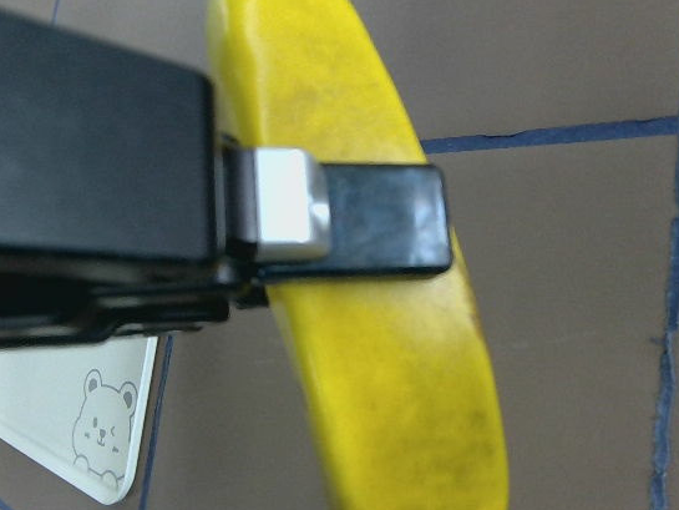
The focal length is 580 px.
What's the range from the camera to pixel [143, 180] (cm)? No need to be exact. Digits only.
7
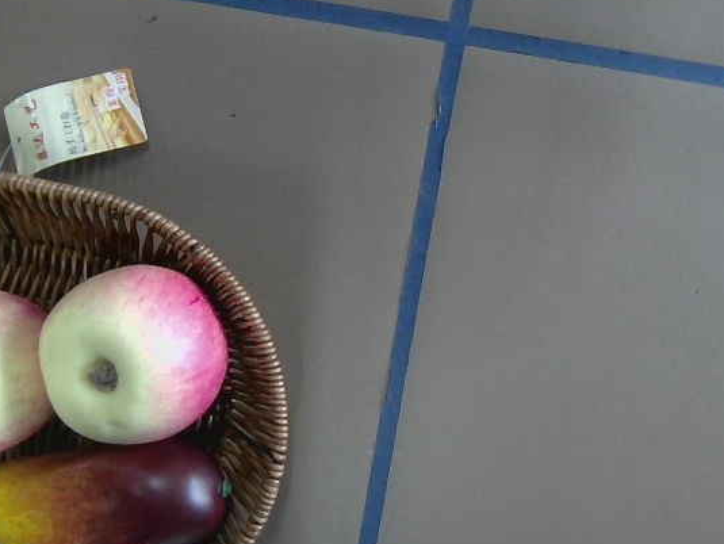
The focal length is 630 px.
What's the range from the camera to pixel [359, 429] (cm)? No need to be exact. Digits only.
35
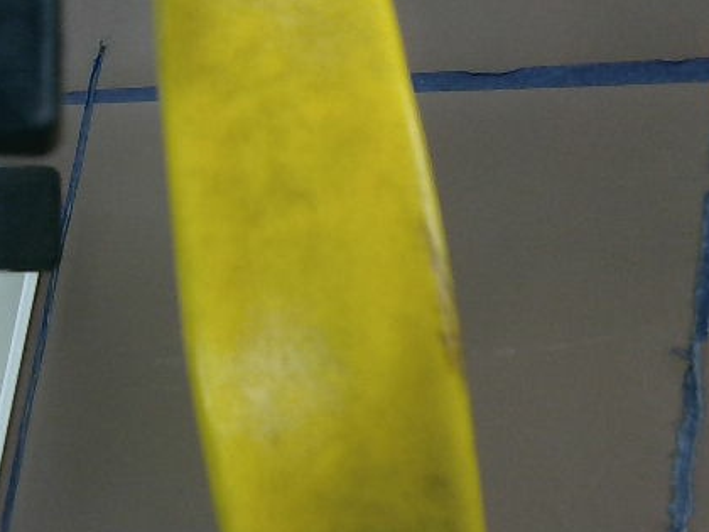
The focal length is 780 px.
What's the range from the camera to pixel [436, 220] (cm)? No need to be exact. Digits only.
11
